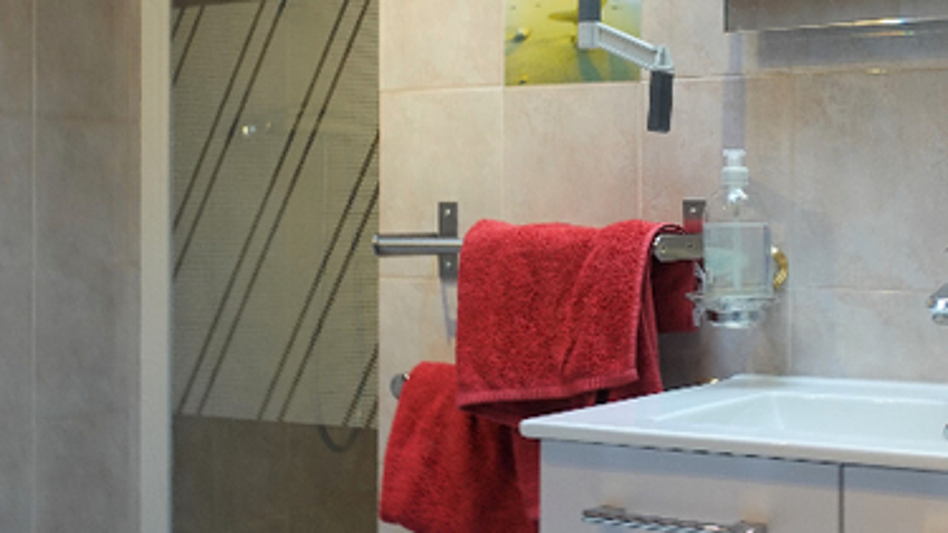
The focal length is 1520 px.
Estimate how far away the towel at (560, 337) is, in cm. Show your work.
Opposite edges: (456, 324), (695, 324)
Actual size ~ 29.2 cm
Size in the image = 695 - 456 = 239 px
Distance from the camera = focal length * actual size / size in the image = 1520 * 29.2 / 239 = 185.7 cm
